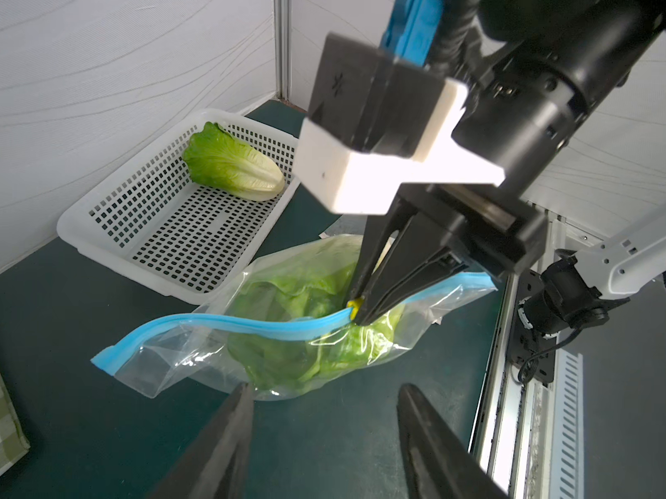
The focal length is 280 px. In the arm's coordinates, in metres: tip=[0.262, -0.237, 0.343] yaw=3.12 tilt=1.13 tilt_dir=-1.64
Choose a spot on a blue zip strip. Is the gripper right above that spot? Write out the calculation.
Blue zip strip: at (305, 329)
Going straight down, the gripper lands at: (300, 453)
Gap right in the picture ≈ -0.008 m
Gap up in the picture ≈ 0.041 m
Picture right, in the arm's axes = (cos(yaw), sin(yaw)) = (cos(3.12), sin(3.12)) = (-1.000, 0.022)
Picture up, in the arm's axes = (-sin(yaw), cos(yaw)) = (-0.022, -1.000)
Move = gap right × picture right + gap up × picture up = -0.008 × (-1.000, 0.022) + 0.041 × (-0.022, -1.000) = (0.007, -0.041) m
Goal = tip + move = (0.262, -0.237) + (0.007, -0.041) = (0.269, -0.278) m
Distance to move = √(0.007² + (-0.041)²) = 0.042 m
Lined up (within 0.02 m)? 0.042 ≥ 0.02, so no
